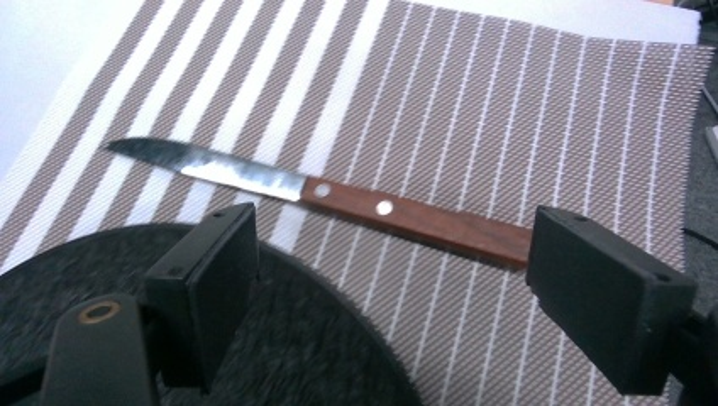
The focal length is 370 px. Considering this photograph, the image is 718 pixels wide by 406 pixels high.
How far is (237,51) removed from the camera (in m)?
0.194

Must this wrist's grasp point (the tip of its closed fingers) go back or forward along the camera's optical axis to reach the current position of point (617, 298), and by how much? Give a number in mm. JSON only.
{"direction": "back", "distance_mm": 43}

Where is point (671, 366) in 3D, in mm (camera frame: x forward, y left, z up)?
(64, -55, -29)

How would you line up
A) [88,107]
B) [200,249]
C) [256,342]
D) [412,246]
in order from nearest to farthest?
[200,249] < [256,342] < [412,246] < [88,107]

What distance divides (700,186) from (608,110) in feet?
2.903

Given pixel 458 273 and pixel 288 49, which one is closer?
pixel 458 273

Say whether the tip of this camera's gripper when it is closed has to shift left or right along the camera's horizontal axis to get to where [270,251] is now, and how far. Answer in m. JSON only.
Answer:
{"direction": "left", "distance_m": 0.041}

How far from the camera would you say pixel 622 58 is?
181 millimetres

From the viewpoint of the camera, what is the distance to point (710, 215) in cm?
77.7

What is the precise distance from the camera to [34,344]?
5.42 inches

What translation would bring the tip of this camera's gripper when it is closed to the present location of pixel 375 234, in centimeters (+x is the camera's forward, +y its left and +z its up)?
(4.7, 0.2, -0.7)

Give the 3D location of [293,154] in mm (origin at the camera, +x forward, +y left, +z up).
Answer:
(173, 30, 22)

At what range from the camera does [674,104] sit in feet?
0.564

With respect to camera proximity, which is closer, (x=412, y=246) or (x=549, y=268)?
(x=549, y=268)

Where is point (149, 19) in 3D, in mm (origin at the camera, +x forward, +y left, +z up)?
(205, 117, 103)

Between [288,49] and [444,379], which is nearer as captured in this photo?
[444,379]

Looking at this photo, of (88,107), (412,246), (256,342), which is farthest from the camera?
(88,107)

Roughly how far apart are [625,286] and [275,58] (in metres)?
0.180

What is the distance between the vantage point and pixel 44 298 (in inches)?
5.49

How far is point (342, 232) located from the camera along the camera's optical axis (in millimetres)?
160

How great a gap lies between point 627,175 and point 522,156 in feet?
0.151

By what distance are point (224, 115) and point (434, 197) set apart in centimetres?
11.0

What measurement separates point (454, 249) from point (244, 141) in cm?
10.9

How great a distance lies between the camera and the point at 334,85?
0.605 feet

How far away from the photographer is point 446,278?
0.152m

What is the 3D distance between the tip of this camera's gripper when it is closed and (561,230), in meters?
0.047
